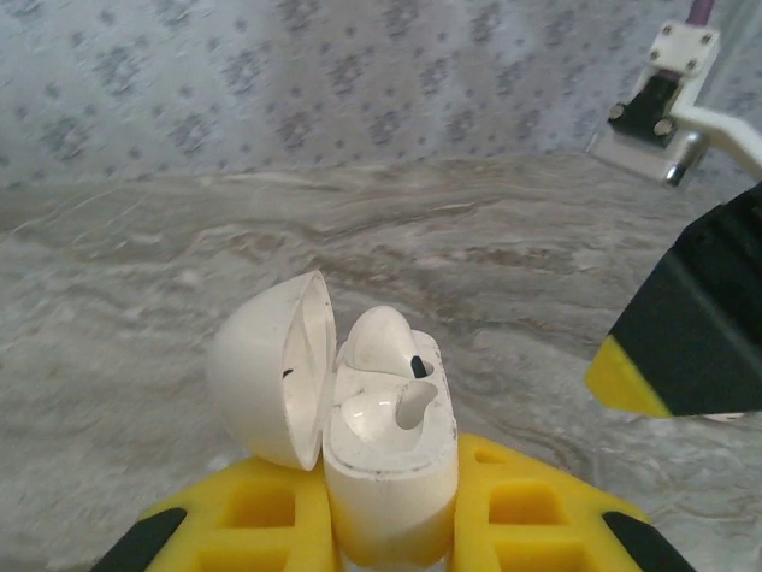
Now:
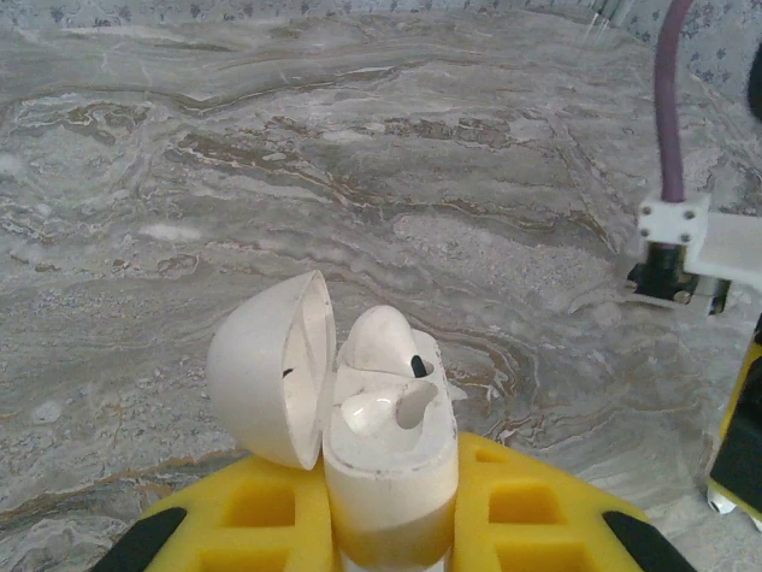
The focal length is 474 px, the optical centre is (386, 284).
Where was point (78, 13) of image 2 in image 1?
[236, 164]
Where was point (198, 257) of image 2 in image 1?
hidden
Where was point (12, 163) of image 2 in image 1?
[193, 276]
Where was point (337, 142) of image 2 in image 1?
[428, 267]
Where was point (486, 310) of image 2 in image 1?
[552, 414]
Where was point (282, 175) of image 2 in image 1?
[384, 292]
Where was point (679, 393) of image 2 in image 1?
[734, 504]
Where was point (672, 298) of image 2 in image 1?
moved
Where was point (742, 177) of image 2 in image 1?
out of view
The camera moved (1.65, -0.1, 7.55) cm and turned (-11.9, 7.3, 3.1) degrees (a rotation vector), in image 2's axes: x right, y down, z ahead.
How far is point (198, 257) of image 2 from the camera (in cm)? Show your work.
Same point in image 1: hidden, so can't triangulate
Depth by eye ≈ 26.7 cm
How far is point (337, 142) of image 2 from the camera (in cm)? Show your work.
Same point in image 1: (428, 267)
Lens distortion: small
Corrected for the turn = (428, 267) rotated by (11.9, -7.3, -3.1) degrees = (364, 166)
Shift in x = 364 - 337 = 27 px
Pixels from centre = 364 - 386 = -22 px
Depth = (focal length · move right - pixels from centre · move ahead) / shift = (474 · 1.65 - (-22) · 7.55) / 27 = (782.1 - (-166.1)) / 27 = 948.2 / 27 = 35.1 cm
